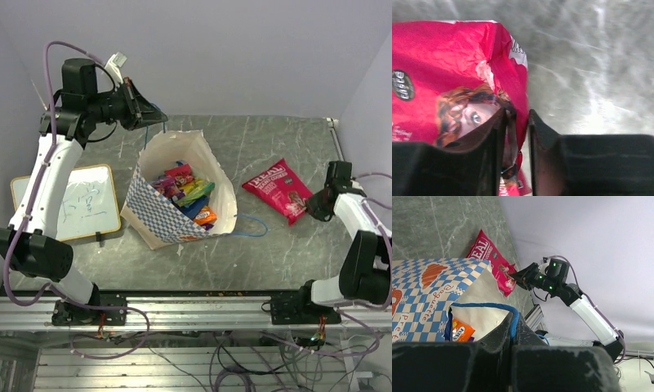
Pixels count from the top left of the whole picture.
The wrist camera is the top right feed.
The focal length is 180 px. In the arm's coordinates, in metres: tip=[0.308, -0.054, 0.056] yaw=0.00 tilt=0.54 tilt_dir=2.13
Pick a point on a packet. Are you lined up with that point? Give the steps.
Packet: pixel (435, 60)
Spot straight below the gripper: (520, 110)
Gap right in the image ≈ -0.078 m
Gap up in the image ≈ 0.038 m
Image right, in the arm's axes = (cos(yaw), sin(yaw)) = (cos(0.00), sin(0.00)) = (1.000, 0.000)
Image up, in the arm's axes = (-sin(yaw), cos(yaw)) = (0.000, 1.000)
Move = gap right · image right + gap up · image up = -0.078 · (1.000, 0.000) + 0.038 · (0.000, 1.000) = (-0.078, 0.038) m
Goal = tip + move = (0.308, -0.054) + (-0.078, 0.038) = (0.230, -0.016) m
Length of the move = √((-0.078)² + 0.038²) = 0.087 m
Lined up (within 0.02 m)? 0.087 ≥ 0.02, so no
